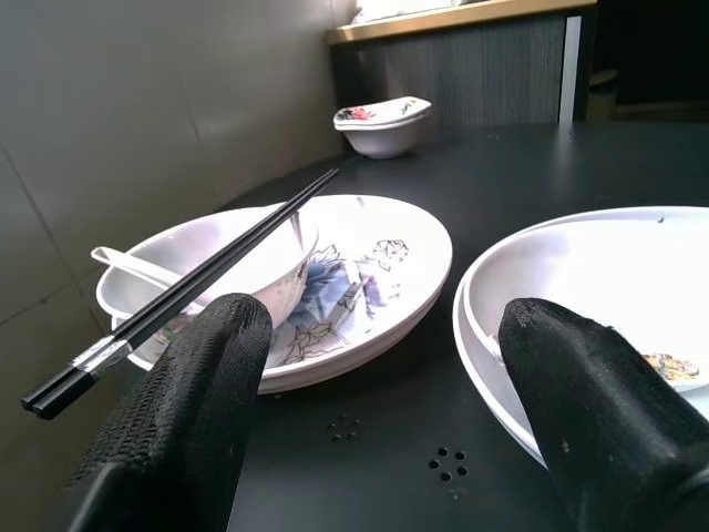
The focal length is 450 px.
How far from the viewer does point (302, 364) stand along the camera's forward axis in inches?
8.07

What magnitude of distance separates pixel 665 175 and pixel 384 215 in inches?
11.04

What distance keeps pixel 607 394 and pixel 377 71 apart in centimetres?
78.7

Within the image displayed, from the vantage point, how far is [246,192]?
598 mm

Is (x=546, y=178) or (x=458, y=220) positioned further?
(x=546, y=178)

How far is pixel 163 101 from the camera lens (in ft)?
1.538

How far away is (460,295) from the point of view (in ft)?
0.668

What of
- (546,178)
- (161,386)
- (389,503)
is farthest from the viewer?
(546,178)

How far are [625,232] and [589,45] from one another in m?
0.541

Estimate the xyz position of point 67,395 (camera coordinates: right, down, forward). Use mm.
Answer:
(-108, 46, 168)

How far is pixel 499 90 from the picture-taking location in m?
0.694

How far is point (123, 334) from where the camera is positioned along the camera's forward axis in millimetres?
196

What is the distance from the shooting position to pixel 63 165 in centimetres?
37.7

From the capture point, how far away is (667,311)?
0.692 feet

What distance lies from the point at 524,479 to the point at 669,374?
80 millimetres

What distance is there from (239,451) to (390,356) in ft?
0.588

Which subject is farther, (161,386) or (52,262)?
(52,262)

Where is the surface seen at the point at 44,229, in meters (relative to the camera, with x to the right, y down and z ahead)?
(-0.254, -0.034, 0.366)

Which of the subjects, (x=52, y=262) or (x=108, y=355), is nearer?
(x=108, y=355)

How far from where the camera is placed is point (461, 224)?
1.272 ft

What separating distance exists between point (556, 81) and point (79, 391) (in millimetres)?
709

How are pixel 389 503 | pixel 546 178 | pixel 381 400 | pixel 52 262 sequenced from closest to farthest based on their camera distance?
pixel 389 503 → pixel 381 400 → pixel 52 262 → pixel 546 178

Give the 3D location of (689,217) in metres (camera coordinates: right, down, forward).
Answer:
(0.201, -0.032, 0.266)
